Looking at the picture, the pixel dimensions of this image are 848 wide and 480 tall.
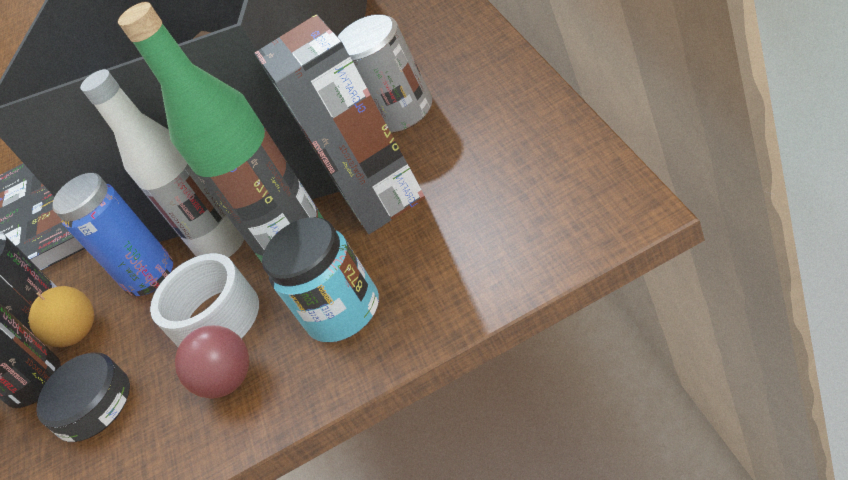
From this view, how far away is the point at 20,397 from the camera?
0.952 meters

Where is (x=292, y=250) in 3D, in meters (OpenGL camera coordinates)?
(-0.114, -0.009, -0.822)

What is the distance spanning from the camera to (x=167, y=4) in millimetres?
1312

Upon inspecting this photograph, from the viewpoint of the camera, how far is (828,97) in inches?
78.22

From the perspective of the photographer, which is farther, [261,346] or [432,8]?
[432,8]

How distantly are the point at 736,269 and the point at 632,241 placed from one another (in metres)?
0.226

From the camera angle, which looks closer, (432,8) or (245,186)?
(245,186)

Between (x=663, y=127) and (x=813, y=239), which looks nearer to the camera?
(x=663, y=127)

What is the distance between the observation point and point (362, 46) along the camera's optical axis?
982 mm

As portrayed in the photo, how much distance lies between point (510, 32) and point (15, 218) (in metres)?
0.658

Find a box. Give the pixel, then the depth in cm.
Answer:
[341,122], 86.6 cm

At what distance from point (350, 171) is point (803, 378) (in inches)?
20.16

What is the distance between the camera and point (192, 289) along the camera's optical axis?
96.3cm

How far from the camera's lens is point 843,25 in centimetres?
211.7

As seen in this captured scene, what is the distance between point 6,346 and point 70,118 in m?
0.233

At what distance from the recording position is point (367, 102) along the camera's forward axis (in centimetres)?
86.6

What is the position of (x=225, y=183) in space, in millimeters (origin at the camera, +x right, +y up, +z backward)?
(-178, 51, -852)

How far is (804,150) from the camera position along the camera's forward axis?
1.914 metres
